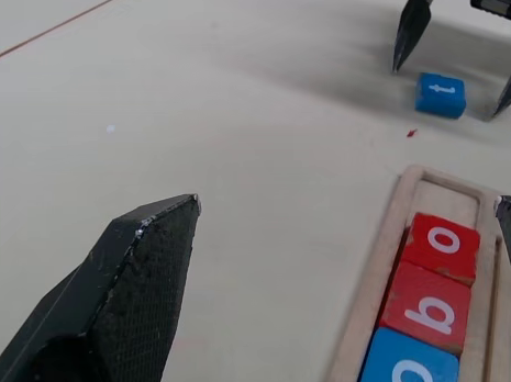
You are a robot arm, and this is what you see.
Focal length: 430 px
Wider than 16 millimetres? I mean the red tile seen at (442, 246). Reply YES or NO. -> YES
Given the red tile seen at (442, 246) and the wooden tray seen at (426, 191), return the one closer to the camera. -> The red tile
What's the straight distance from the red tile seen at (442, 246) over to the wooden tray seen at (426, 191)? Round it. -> 0.04 metres
